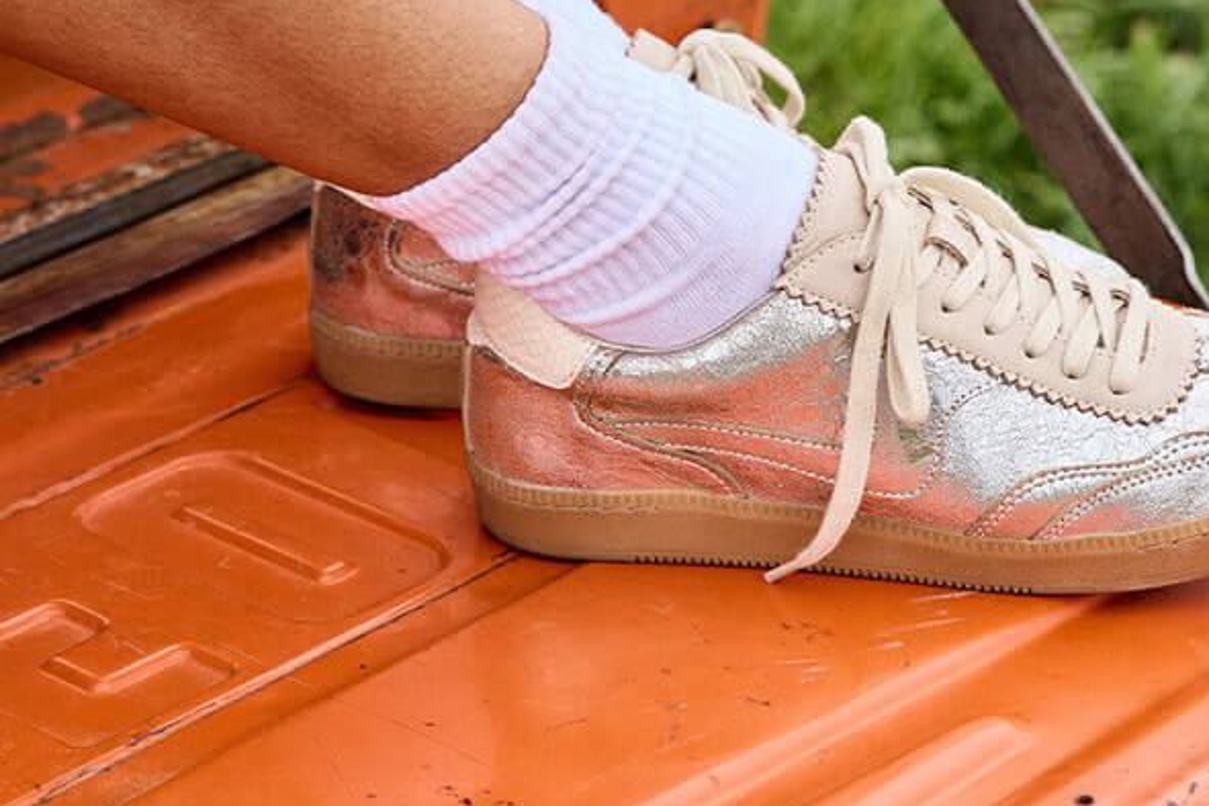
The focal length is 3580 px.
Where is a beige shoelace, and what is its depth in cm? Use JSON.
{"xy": [987, 273], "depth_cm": 104.9}
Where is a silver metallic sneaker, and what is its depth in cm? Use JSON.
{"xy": [432, 293], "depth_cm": 113.0}
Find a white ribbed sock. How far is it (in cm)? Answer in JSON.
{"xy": [622, 199], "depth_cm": 100.5}
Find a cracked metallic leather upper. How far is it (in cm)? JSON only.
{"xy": [978, 428], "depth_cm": 103.7}
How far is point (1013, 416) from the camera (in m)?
1.039
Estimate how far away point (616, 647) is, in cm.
102.1
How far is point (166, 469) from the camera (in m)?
1.116
